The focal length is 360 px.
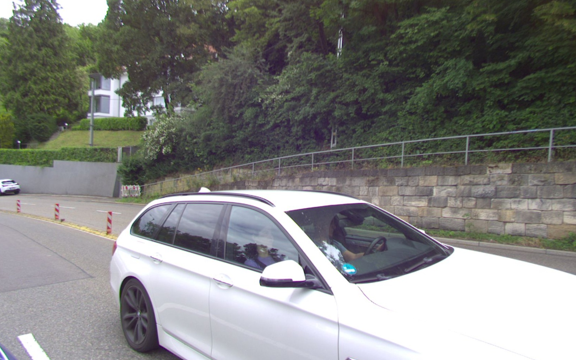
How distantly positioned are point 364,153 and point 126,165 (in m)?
21.3

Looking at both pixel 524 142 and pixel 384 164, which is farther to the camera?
pixel 384 164

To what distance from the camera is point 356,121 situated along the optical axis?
48.3 ft

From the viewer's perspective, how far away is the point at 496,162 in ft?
32.2

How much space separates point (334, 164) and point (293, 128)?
9.01 ft

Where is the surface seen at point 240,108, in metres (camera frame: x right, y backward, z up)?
(-2.60, -19.83, 3.81)

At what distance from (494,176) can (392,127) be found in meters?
4.53

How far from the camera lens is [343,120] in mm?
14848

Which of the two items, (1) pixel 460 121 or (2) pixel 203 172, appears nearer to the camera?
(1) pixel 460 121

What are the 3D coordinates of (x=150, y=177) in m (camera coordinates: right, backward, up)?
(-10.49, -27.91, 0.22)

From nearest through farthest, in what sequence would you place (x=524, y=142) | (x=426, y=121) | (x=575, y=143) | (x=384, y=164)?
1. (x=575, y=143)
2. (x=524, y=142)
3. (x=426, y=121)
4. (x=384, y=164)

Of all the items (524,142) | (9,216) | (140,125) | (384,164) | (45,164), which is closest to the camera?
(524,142)

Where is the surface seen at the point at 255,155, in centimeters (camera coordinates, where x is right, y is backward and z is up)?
(-176, -1972, 128)

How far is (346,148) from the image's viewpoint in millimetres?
15090

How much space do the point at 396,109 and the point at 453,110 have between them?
2.10 m

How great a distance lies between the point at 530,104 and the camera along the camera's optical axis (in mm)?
11428

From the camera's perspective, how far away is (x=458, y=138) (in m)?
11.6

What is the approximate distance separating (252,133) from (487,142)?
11.2 metres

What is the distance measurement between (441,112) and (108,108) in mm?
55869

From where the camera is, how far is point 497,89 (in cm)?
1112

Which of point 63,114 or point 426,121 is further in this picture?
point 63,114

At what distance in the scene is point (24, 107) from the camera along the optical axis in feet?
162

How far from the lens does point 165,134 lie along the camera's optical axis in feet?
83.1
